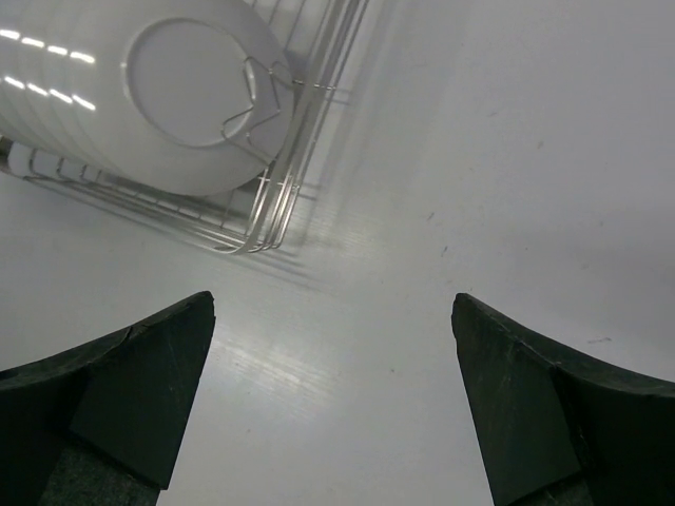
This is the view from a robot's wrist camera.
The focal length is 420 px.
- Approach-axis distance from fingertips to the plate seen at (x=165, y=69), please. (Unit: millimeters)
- 283 mm
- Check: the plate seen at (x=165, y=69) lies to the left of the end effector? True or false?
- true
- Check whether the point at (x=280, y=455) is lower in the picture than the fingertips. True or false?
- true
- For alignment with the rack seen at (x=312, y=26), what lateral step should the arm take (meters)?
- 0.03 m left
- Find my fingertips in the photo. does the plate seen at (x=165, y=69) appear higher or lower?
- higher
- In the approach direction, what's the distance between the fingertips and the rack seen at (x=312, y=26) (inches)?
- 16 in
